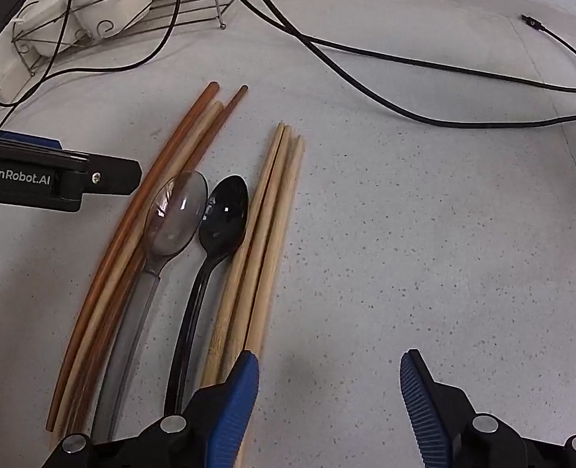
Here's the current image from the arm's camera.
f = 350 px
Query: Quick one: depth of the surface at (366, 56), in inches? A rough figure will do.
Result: 10 inches
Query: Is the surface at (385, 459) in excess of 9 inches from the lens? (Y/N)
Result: N
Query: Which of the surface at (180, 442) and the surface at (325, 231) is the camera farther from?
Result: the surface at (325, 231)
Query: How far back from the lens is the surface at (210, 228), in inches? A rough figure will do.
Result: 7 inches
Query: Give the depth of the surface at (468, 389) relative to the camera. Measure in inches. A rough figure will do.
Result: 5 inches
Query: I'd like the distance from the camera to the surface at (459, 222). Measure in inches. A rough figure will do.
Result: 7 inches
